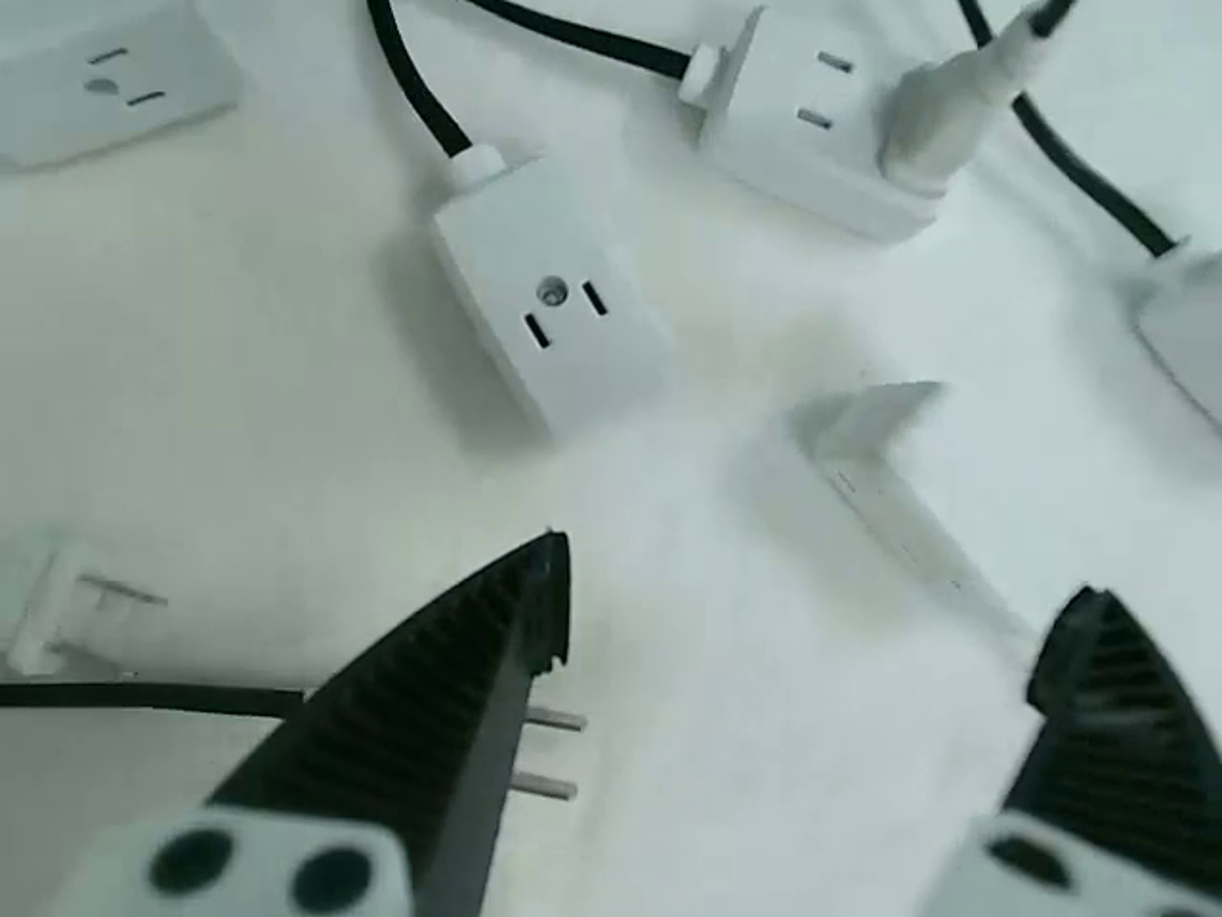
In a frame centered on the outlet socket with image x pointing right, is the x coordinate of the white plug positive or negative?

positive

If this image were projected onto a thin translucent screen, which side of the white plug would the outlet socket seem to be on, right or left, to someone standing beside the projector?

left

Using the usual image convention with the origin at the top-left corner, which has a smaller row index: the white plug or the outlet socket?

the white plug

